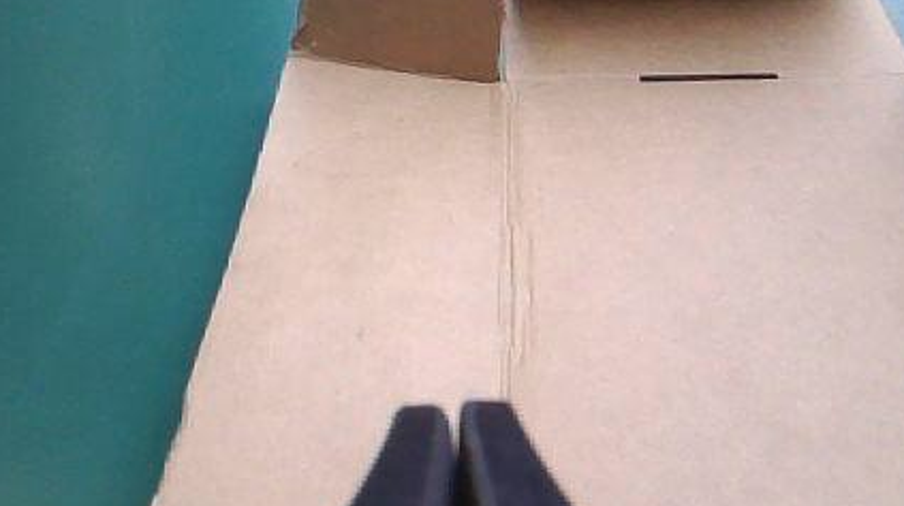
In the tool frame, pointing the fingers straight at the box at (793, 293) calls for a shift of 5 in to the right and 4 in down.
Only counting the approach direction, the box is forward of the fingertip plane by 9 in.
